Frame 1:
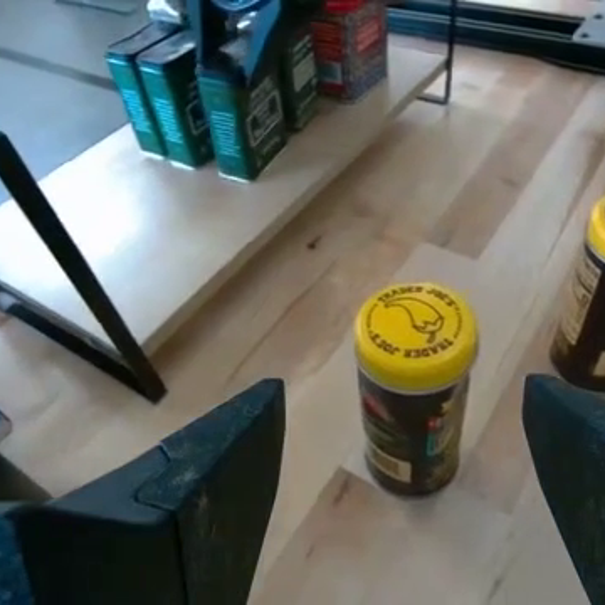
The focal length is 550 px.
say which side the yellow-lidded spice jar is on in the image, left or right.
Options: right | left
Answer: right
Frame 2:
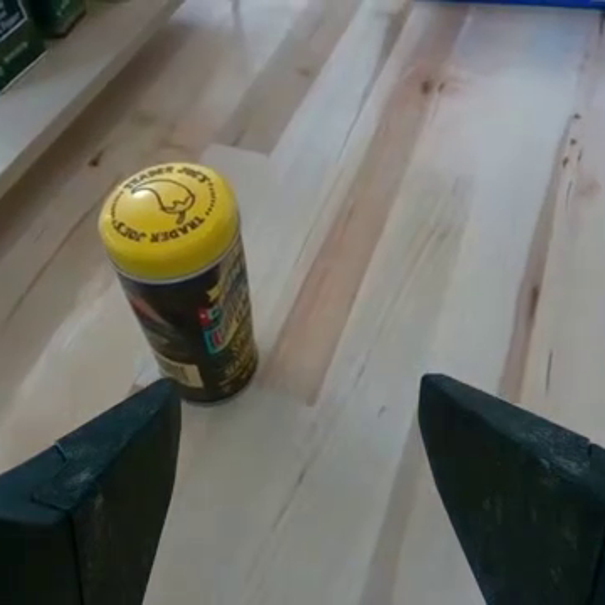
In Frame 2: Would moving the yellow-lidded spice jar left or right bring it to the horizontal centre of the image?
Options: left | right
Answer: right
